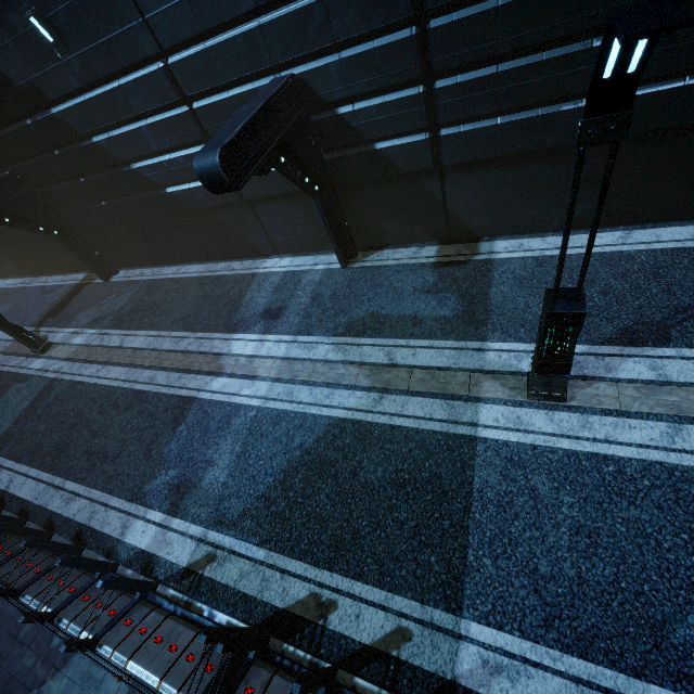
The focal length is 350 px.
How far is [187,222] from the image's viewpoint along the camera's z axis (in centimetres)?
1266

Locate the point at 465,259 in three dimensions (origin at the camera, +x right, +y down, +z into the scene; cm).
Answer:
(324, -238, 948)

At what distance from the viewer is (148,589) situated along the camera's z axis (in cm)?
643

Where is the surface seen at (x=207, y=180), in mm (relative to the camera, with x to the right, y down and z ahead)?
(-2436, -2910, 6066)

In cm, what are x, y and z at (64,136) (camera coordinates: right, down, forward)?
(-877, -655, 1077)

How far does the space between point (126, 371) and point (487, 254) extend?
11596 millimetres

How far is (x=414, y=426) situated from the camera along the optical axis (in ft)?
23.0

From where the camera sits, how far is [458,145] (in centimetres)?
785

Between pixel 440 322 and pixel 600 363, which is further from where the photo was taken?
pixel 440 322

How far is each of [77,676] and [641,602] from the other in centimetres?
912

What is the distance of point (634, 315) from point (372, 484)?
6240 millimetres

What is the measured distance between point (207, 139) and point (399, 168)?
216 inches

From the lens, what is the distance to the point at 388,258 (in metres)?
10.6

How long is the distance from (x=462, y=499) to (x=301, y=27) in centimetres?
948

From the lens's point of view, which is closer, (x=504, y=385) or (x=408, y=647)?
(x=408, y=647)

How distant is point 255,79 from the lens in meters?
8.13

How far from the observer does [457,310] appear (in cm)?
849

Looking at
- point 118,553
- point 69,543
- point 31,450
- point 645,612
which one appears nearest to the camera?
point 645,612

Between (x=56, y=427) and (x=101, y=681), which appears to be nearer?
(x=101, y=681)

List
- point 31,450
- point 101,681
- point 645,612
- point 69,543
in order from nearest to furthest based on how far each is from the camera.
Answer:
point 645,612, point 101,681, point 69,543, point 31,450

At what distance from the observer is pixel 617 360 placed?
21.5 feet

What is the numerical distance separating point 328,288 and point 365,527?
22.1 ft

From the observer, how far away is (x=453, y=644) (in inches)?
191
